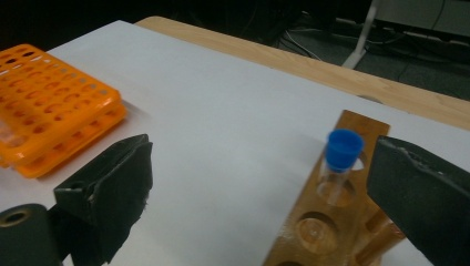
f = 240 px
Query: To tow the blue cap located at (x=345, y=145) toward the nearer side edge of the picture, do you pull it left?
Result: No.
Query: For the orange rack located at (x=61, y=108) to be deleted by the crop, which half of the frame should be trimmed off, left or right?
Result: Left.
